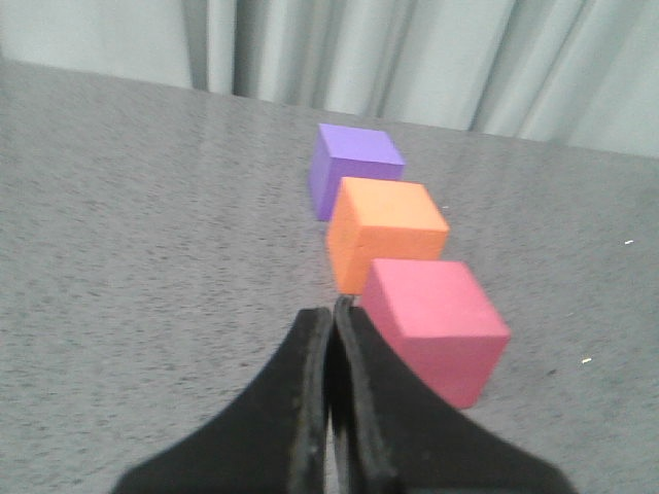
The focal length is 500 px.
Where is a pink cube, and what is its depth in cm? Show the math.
Location: (428, 308)
Endpoints: (393, 260), (485, 382)
Span in pixels = sqrt((485 - 393)**2 + (382 - 260)**2) = 153 px
True span ~ 8.2 cm
Distance from the camera = focal length * true span / span in pixels = 500 * 8.2 / 153 = 26.8 cm
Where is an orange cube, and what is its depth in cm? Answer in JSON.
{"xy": [383, 218], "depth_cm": 32.4}
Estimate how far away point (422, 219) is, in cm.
33.2
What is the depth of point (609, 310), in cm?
39.3
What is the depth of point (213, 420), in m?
0.071
